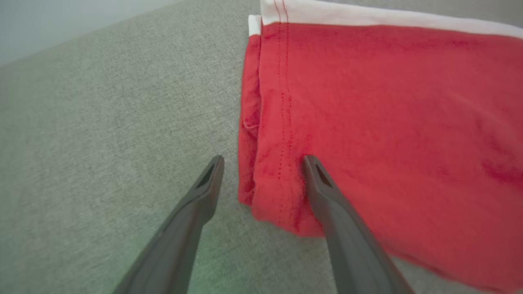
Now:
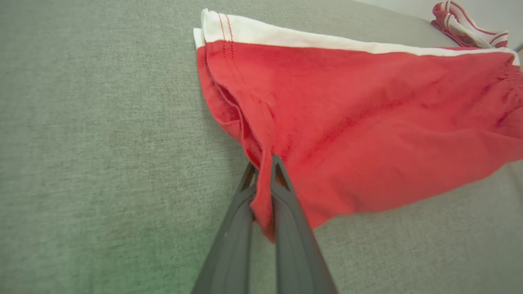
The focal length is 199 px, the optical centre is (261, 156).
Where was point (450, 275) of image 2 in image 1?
out of view
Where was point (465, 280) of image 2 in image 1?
out of view
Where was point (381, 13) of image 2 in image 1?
out of view
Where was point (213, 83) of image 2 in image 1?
moved
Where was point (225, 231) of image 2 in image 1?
on the gripper
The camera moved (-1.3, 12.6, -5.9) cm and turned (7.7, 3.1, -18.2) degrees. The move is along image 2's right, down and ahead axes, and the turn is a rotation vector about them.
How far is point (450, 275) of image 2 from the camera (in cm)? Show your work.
Same point in image 1: out of view, so can't triangulate
Depth by eye ≈ 13.5 cm
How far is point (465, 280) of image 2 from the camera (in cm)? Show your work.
Same point in image 1: out of view, so can't triangulate
Depth by eye ≈ 13.7 cm
